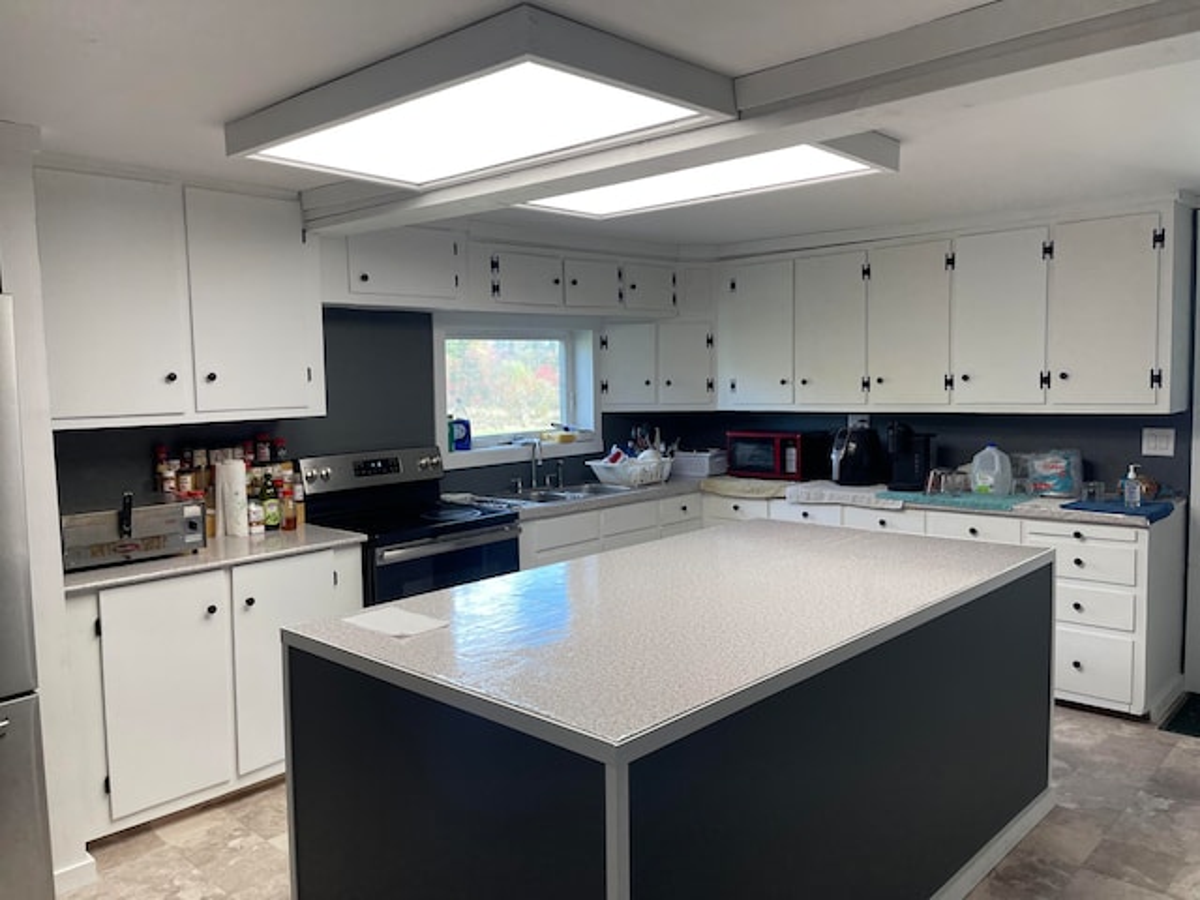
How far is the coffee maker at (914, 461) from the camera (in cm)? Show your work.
Opposite edges: (906, 423), (906, 491)
Actual span: about 33.8 cm
Span in the image = 491 - 423 = 68 px
Focal length: about 930 px
Depth = focal length * actual span / span in the image = 930 * 33.8 / 68 = 462.3 cm
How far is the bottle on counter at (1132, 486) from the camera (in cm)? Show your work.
Opposite edges: (1129, 464), (1134, 508)
Actual span: about 18.7 cm
Span in the image = sqrt((1134 - 1129)^2 + (508 - 464)^2) = 44 px
Depth = focal length * actual span / span in the image = 930 * 18.7 / 44 = 395.2 cm
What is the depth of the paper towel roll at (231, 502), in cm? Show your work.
Opposite edges: (231, 458), (232, 536)
Actual span: about 29.7 cm
Span in the image = sqrt((232 - 231)^2 + (536 - 458)^2) = 78 px
Depth = focal length * actual span / span in the image = 930 * 29.7 / 78 = 354.1 cm
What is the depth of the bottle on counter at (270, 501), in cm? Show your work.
Opposite edges: (266, 472), (275, 529)
Actual span: about 22.8 cm
Span in the image = sqrt((275 - 266)^2 + (529 - 472)^2) = 58 px
Depth = focal length * actual span / span in the image = 930 * 22.8 / 58 = 365.6 cm
